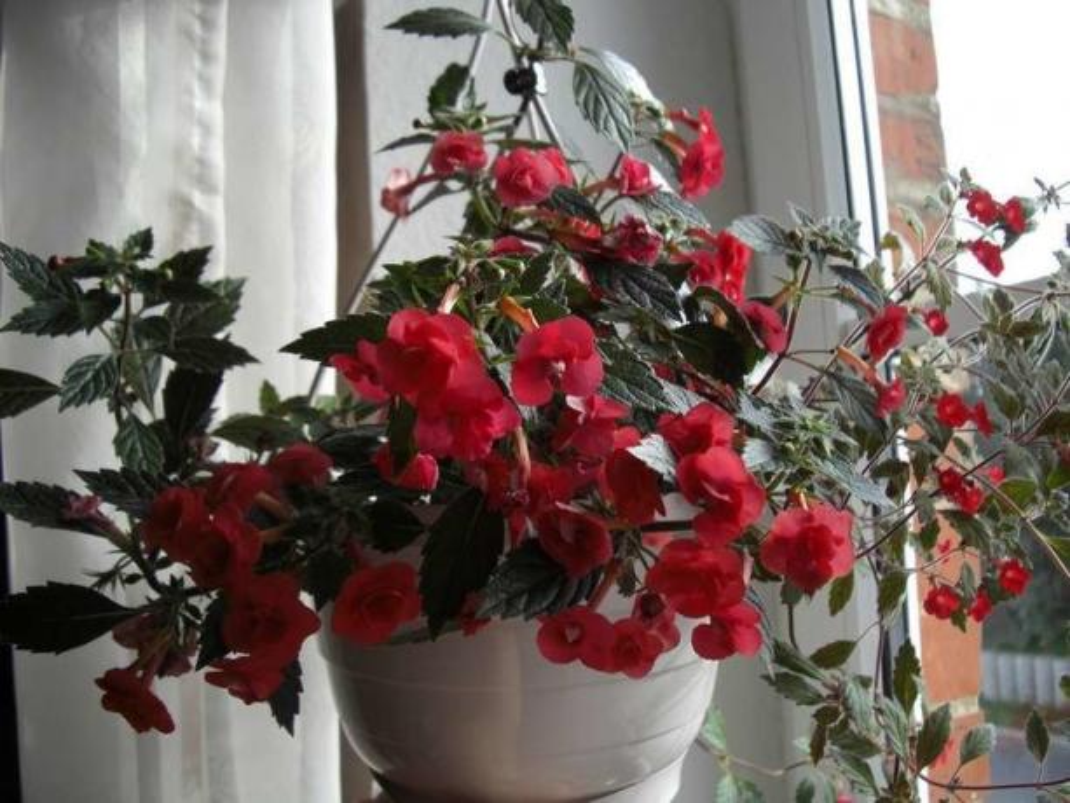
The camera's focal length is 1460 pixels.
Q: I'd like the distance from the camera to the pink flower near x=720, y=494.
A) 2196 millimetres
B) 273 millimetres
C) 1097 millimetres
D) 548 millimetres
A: D) 548 millimetres
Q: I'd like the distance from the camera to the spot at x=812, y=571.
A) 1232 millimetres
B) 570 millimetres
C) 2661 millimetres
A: B) 570 millimetres
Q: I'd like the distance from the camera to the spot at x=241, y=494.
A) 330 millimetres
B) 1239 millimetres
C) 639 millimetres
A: C) 639 millimetres
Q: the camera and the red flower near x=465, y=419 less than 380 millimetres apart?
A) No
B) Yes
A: A) No
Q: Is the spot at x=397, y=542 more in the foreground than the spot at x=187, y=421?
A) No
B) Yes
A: B) Yes
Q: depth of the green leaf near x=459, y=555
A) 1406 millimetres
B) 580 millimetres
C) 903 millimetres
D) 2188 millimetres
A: B) 580 millimetres
